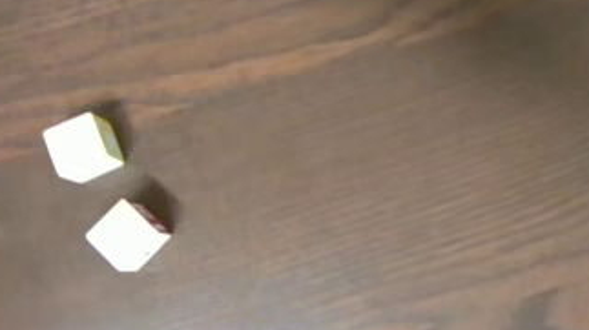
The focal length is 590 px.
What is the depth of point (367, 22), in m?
0.40
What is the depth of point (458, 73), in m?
0.39
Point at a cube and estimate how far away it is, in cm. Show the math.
Pixel: (84, 152)
Opposite edges: (71, 118), (95, 178)
Size in the image = √((95 - 71)² + (178 - 118)²) = 65 px
Physical size ≈ 3.8 cm
Depth = focal length × physical size / size in the image = 590 × 3.8 / 65 = 34.5 cm
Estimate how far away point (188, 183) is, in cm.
37.8
